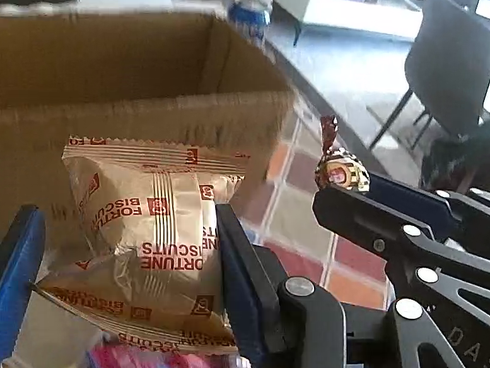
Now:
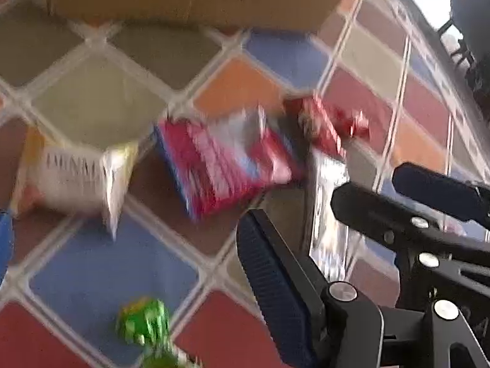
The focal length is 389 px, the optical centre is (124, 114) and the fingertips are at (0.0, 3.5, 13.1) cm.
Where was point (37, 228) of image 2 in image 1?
out of view
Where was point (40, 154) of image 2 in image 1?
out of view
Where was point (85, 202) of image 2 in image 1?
out of view
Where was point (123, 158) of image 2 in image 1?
out of view
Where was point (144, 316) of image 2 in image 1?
out of view
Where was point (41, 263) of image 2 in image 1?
out of view
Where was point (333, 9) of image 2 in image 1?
[262, 180]
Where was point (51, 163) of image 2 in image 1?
out of view
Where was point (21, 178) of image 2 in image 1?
out of view
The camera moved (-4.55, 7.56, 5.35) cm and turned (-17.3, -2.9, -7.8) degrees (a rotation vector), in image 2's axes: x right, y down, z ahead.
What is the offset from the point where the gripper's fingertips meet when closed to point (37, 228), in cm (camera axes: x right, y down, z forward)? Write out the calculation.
Match in image 1: out of view, so can't triangulate
Depth ≈ 19.1 cm
Right of the camera ≈ -4.5 cm
Down from the camera ≈ 5.9 cm
Offset = (right, down, depth) - fingertips = (-4.5, 5.9, 19.1) - (0.0, 3.5, 13.1) = (-4.5, 2.4, 6.0) cm
Would closing now pinch that exact spot? no
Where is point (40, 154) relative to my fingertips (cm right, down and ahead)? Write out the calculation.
Match in image 1: out of view, so can't triangulate
Depth ≈ 18.8 cm
Right of the camera ≈ -4.2 cm
Down from the camera ≈ 2.0 cm
Offset = (right, down, depth) - fingertips = (-4.2, 2.0, 18.8) - (0.0, 3.5, 13.1) = (-4.2, -1.5, 5.7) cm
Would closing now pinch that exact spot? no
